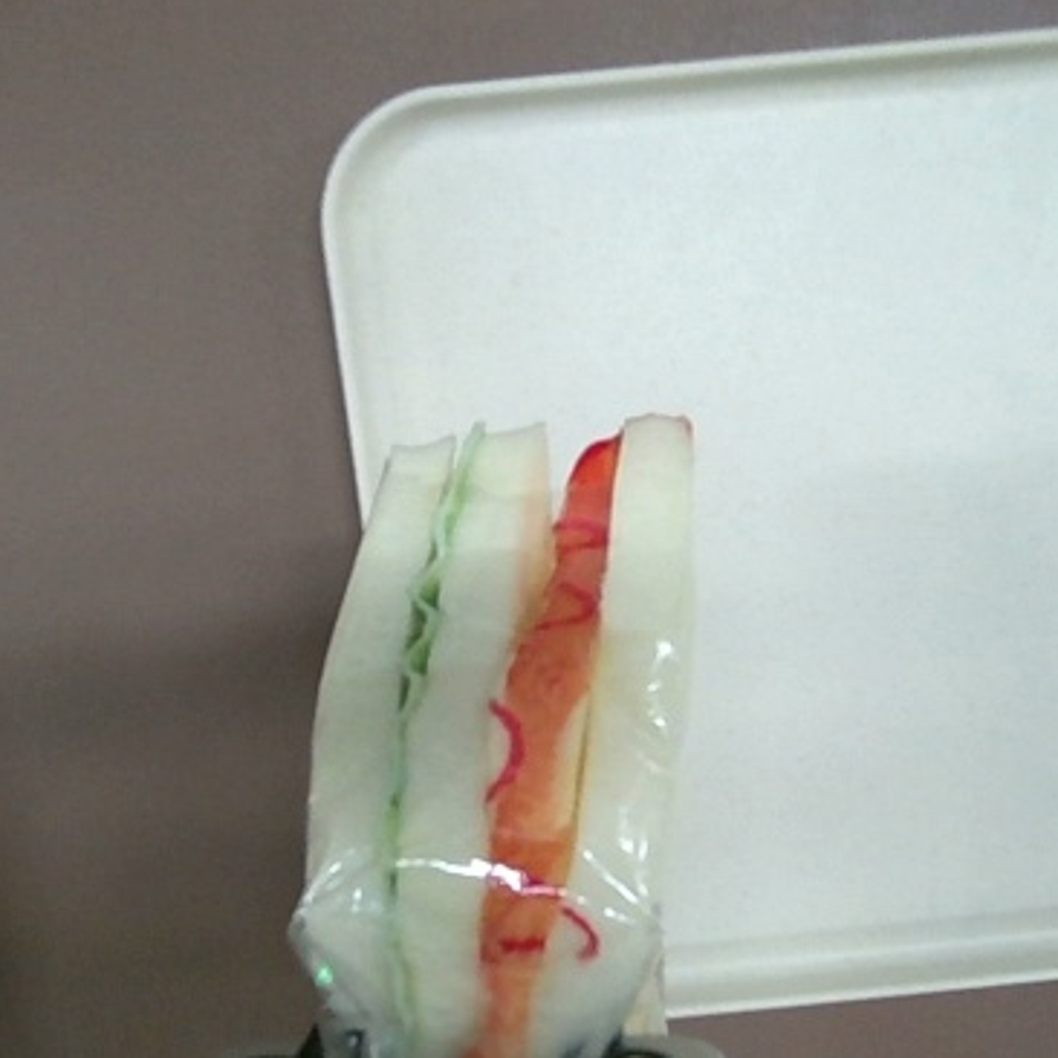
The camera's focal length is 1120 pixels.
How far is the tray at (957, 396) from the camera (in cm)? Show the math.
Real size ≈ 27.8 cm
Endpoints: (924, 44), (1013, 979)
Size in pixels = sqrt((1013 - 924)^2 + (979 - 44)^2) = 939 px
Depth = focal length * real size / size in pixels = 1120 * 27.8 / 939 = 33.2 cm
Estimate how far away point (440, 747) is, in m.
0.136
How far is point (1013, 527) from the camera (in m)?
0.326
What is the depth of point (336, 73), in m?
0.299
